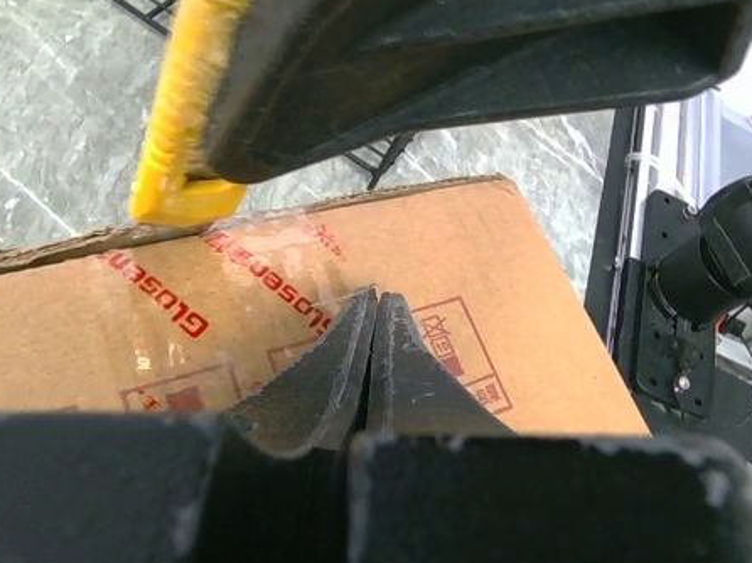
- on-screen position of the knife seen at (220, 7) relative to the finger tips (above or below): above
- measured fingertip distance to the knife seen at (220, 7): 82 mm
